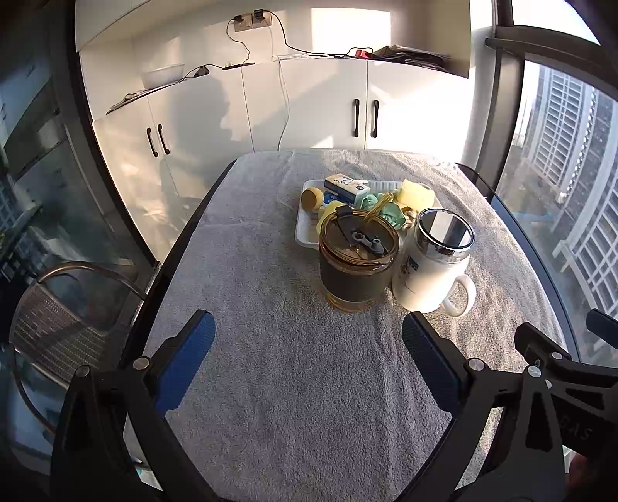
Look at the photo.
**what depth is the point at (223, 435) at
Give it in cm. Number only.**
19.0

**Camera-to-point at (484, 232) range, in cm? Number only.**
38.8

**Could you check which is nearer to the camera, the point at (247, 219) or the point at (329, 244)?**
point at (329, 244)

